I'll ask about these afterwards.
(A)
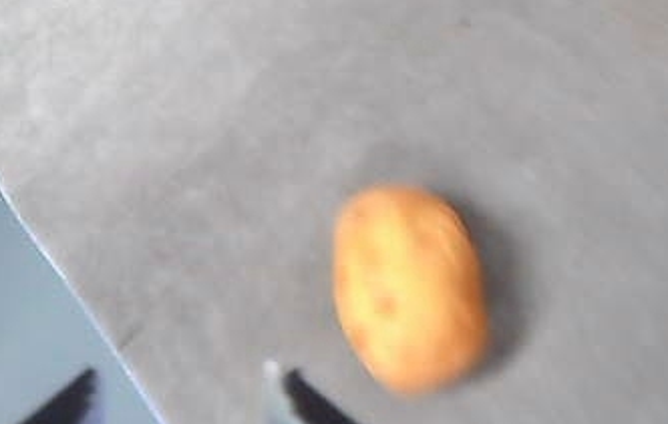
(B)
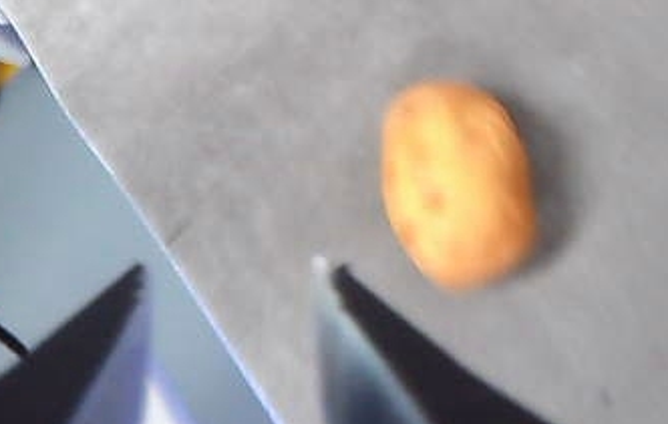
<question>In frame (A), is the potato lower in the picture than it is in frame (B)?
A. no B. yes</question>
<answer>B.</answer>
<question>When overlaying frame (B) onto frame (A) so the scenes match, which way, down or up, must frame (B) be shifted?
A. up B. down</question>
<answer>B.</answer>
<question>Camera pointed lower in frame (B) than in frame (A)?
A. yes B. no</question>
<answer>A.</answer>
